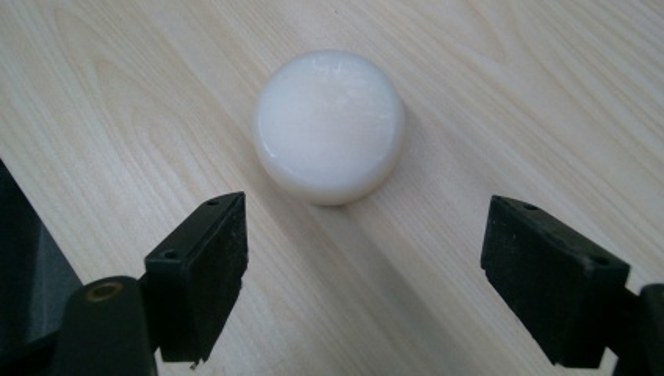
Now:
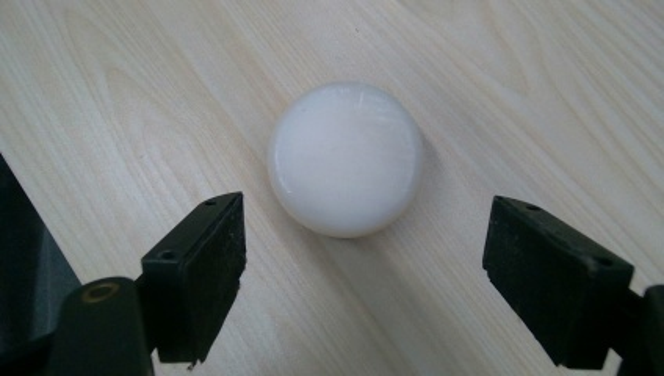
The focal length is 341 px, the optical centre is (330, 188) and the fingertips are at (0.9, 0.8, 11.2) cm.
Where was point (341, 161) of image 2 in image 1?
[322, 124]
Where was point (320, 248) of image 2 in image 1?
[309, 220]
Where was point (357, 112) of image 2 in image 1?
[336, 76]
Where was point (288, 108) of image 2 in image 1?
[269, 77]
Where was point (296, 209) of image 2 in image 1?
[280, 172]
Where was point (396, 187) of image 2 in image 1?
[378, 145]
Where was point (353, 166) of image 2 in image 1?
[334, 128]
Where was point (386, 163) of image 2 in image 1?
[366, 123]
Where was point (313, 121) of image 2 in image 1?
[294, 87]
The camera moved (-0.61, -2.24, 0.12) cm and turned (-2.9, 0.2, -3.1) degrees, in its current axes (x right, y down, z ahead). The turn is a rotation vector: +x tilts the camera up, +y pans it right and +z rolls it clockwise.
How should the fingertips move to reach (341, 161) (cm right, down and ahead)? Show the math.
In image 1: (322, 124)
Lens distortion: small
Without the rotation = (322, 124) rotated by (2.9, -0.2, 3.1) degrees = (325, 106)
Parallax in y = 106 - 161 = -55 px
Pixels from centre = 106 - 188 = -82 px
Depth = (focal length · move down - pixels from centre · move ahead) / parallax = (341 · (-2.24) - (-82) · 0.12) / (-55) = (-763.84 - (-9.84)) / (-55) = -754 / (-55) = 13.7 cm
Right of the camera = (x - centre x) · depth / focal length = (341 - 330) · 13.7 / 341 = 0.4 cm
Down from the camera = (y - centre y) · depth / focal length = (161 - 188) · 13.7 / 341 = -1.1 cm
Offset = (right, down, depth) - fingertips = (0.4, -1.1, 13.7) - (0.9, 0.8, 11.2) = (-0.5, -1.9, 2.5) cm
Between the fingers? no
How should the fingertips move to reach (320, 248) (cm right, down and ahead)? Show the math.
In image 1: (309, 220)
Lens distortion: small
Without the rotation = (309, 220) rotated by (2.9, -0.2, 3.1) degrees = (307, 201)
Parallax in y = 201 - 248 = -47 px
Pixels from centre = 201 - 188 = 13 px
Depth = (focal length · move down - pixels from centre · move ahead) / parallax = (341 · (-2.24) - 13 · 0.12) / (-47) = (-763.84 - 1.56) / (-47) = -765.4 / (-47) = 16.3 cm
Right of the camera = (x - centre x) · depth / focal length = (320 - 330) · 16.3 / 341 = -0.5 cm
Down from the camera = (y - centre y) · depth / focal length = (248 - 188) · 16.3 / 341 = 2.9 cm
Offset = (right, down, depth) - fingertips = (-0.5, 2.9, 16.3) - (0.9, 0.8, 11.2) = (-1.4, 2.1, 5.1) cm
Between the fingers? no
